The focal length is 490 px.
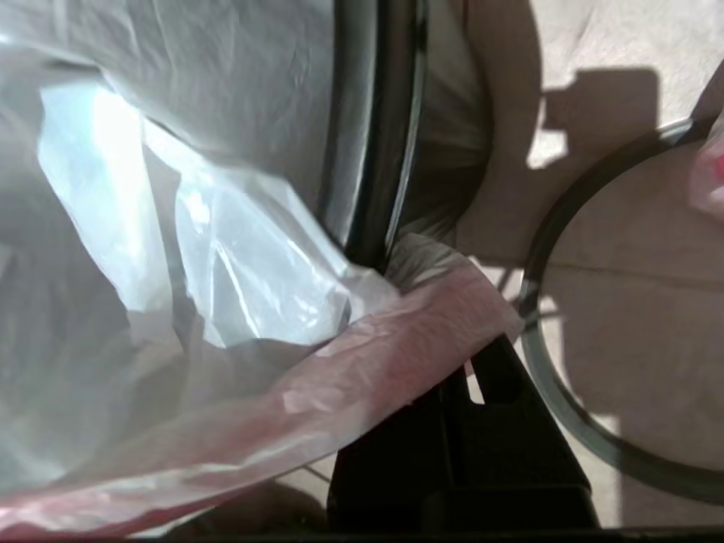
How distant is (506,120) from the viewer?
0.32 meters

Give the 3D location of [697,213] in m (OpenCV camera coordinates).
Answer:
(0.201, -0.035, 0.280)

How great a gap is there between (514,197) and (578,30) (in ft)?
0.35

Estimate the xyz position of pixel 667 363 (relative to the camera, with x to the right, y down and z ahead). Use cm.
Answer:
(19.9, 6.0, 30.5)

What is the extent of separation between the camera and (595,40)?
0.28 metres

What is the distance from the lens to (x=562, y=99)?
300 millimetres

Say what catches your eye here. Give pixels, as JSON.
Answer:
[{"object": "pink hem", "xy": [385, 354]}, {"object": "grey ring", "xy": [581, 431]}]

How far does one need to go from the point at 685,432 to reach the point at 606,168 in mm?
183

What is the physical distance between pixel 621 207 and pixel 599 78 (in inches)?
3.17

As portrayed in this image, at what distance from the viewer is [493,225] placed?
33.7 cm

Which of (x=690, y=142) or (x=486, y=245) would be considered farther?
(x=486, y=245)

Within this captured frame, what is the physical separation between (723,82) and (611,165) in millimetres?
71

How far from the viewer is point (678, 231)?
0.29 m

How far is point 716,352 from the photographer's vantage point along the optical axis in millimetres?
291

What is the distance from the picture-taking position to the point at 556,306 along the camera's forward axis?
329 millimetres

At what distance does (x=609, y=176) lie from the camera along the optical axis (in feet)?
0.97
